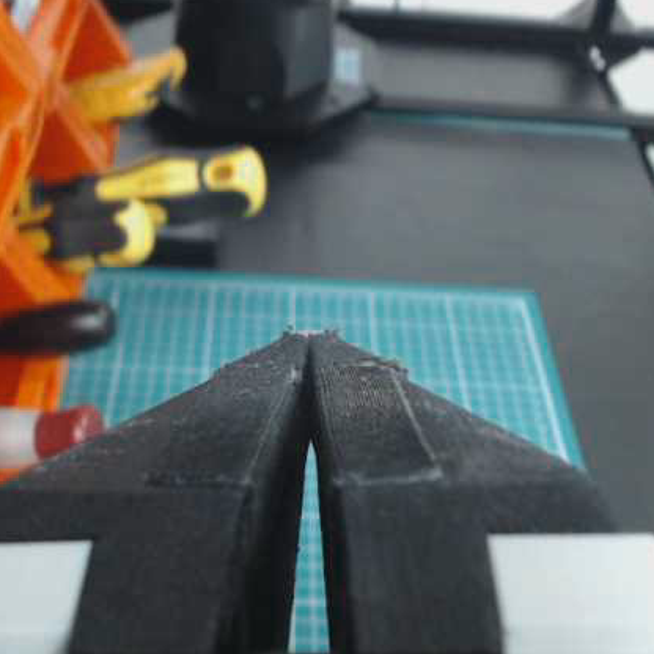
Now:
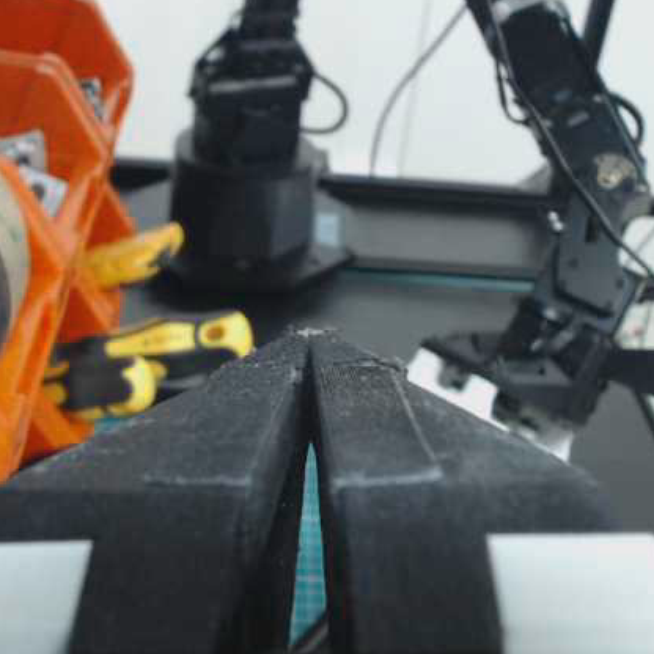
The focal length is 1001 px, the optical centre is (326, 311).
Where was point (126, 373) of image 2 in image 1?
[120, 218]
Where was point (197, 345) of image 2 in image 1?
[201, 186]
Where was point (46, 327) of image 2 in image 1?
[14, 159]
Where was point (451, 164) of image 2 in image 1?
[480, 1]
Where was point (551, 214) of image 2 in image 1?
[592, 51]
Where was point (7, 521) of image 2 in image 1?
on the gripper
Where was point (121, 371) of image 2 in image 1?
[114, 216]
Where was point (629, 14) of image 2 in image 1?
out of view
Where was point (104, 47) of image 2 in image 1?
out of view
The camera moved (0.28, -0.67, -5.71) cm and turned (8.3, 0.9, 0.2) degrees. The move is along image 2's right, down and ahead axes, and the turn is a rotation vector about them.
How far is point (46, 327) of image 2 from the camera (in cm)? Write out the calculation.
Match in image 1: (14, 159)
Lens distortion: small
Without the rotation = (14, 159) rotated by (-8.3, -0.9, -0.2) degrees = (0, 306)
Disparity in x = 0 - 46 = -46 px
Pixels from centre = 0 - 326 = -326 px
Depth = (focal length * move right - pixels from centre * move ahead) / disparity = (1001 * 0.28 - (-326) * (-5.71)) / (-46) = (280.28 - 1861.46) / (-46) = -1581.18 / (-46) = 34.4 cm
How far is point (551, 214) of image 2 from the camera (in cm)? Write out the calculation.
Match in image 1: (592, 51)
Lens distortion: small
Without the rotation = (592, 51) rotated by (-8.3, -0.9, -0.2) degrees = (568, 201)
Disparity in x = 568 - 551 = 17 px
Pixels from centre = 568 - 326 = 242 px
Depth = (focal length * move right - pixels from centre * move ahead) / disparity = (1001 * 0.28 - 242 * (-5.71)) / 17 = (280.28 - (-1381.82)) / 17 = 1662.1 / 17 = 97.8 cm
